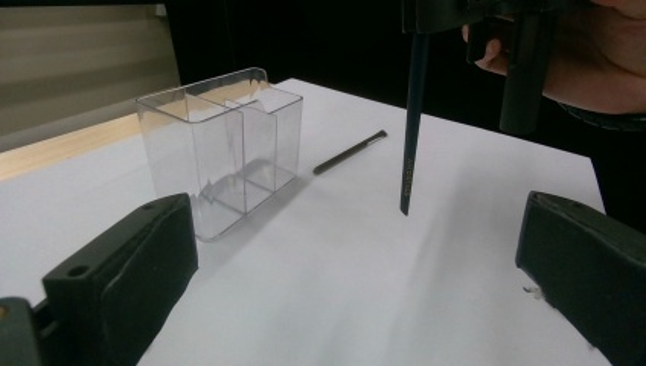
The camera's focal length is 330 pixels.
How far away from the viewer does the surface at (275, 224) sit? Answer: 284 mm
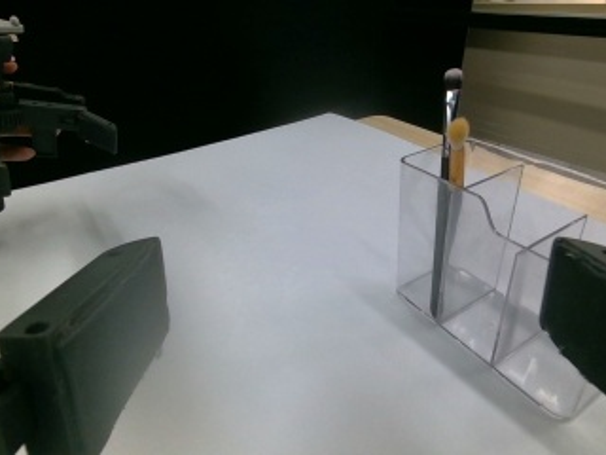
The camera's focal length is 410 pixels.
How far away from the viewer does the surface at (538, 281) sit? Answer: 180 mm
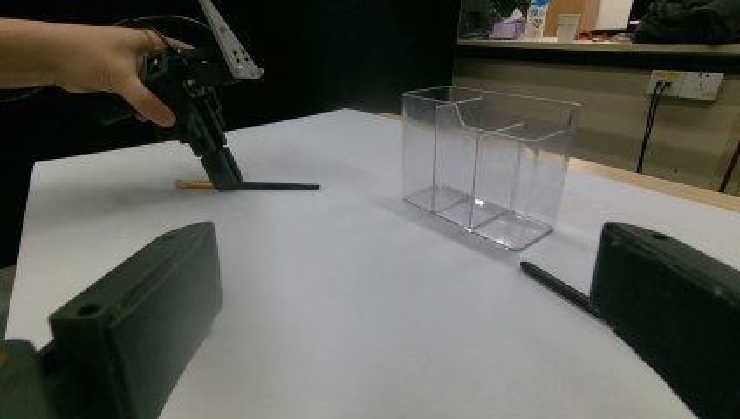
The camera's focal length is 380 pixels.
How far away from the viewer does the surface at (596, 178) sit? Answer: 398 mm
